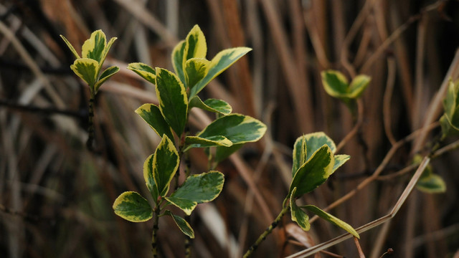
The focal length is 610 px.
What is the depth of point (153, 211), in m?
0.414
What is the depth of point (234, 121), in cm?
44.2
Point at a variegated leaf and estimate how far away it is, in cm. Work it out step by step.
Pixel: (172, 99)
Edge pixels: (163, 69), (181, 134)
Apparent size = √((181 - 163)² + (134 - 69)²) = 67 px
Actual size ≈ 4.5 cm
Depth = focal length × actual size / apparent size = 610 × 4.5 / 67 = 41.0 cm
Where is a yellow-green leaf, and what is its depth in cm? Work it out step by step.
Pixel: (235, 128)
Edge pixels: (198, 133), (265, 128)
Apparent size = √((265 - 198)² + (133 - 128)²) = 67 px
Actual size ≈ 4.9 cm
Depth = focal length × actual size / apparent size = 610 × 4.9 / 67 = 44.6 cm
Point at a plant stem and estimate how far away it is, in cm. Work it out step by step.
Pixel: (90, 123)
Edge pixels: (90, 150), (92, 92)
Apparent size = √((92 - 90)² + (150 - 92)²) = 58 px
Actual size ≈ 4.4 cm
Depth = focal length × actual size / apparent size = 610 × 4.4 / 58 = 46.3 cm
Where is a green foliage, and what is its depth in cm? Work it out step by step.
Pixel: (175, 122)
Edge pixels: (153, 251), (199, 27)
Apparent size = √((199 - 153)² + (251 - 27)²) = 229 px
Actual size ≈ 15.4 cm
Depth = focal length × actual size / apparent size = 610 × 15.4 / 229 = 41.0 cm
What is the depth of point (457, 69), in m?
0.652
